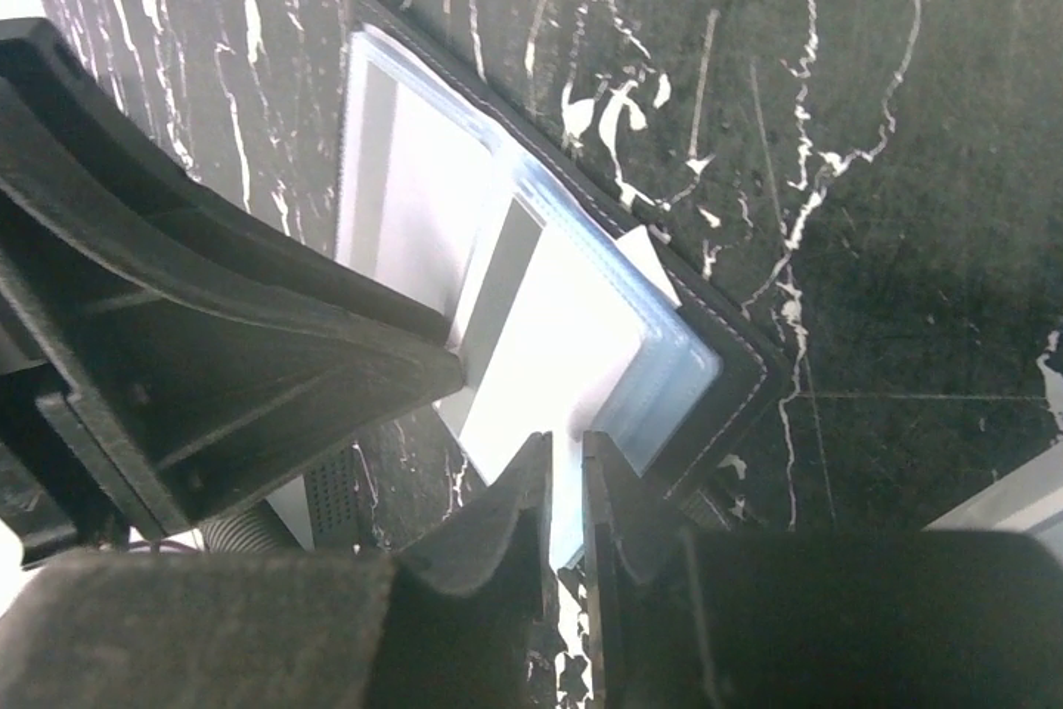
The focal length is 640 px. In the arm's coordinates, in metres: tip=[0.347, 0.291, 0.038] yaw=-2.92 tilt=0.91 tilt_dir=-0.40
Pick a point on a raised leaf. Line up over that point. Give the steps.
Raised leaf: at (554, 347)
Going straight down, the gripper lands at: (630, 412)
Error right in the image ~ -0.018 m
Error up in the image ~ 0.014 m
Image right, in the arm's axes = (cos(yaw), sin(yaw)) = (cos(-2.92), sin(-2.92)) = (-0.976, -0.220)
Image up, in the arm's axes = (-sin(yaw), cos(yaw)) = (0.220, -0.976)
Move = error right * image right + error up * image up = -0.018 * (-0.976, -0.220) + 0.014 * (0.220, -0.976) = (0.021, -0.010) m
Target = tip + move = (0.347, 0.291) + (0.021, -0.010) = (0.368, 0.281) m
Length of the move = sqrt(0.021**2 + (-0.010)**2) = 0.023 m
Already lined up (within 0.02 m)? 0.023 >= 0.02, so no
